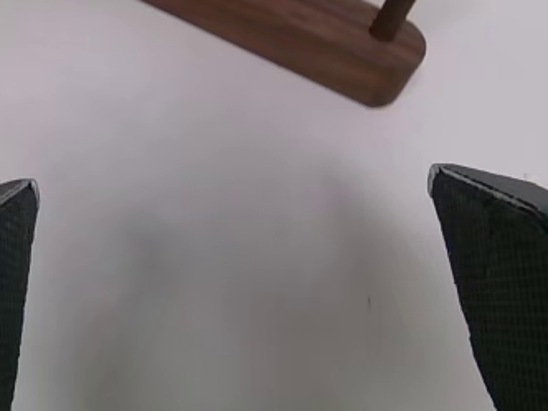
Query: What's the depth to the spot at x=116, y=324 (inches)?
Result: 5.5 in
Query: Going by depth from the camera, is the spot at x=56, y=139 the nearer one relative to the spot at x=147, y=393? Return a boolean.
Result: False
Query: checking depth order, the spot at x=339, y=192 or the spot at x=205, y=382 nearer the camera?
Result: The spot at x=205, y=382
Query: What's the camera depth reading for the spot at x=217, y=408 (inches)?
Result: 5.5 in
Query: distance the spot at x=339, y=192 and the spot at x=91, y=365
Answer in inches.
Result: 3.2 in
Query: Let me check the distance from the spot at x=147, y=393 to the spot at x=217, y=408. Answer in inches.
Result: 0.6 in
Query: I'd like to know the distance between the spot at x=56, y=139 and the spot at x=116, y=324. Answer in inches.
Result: 2.1 in
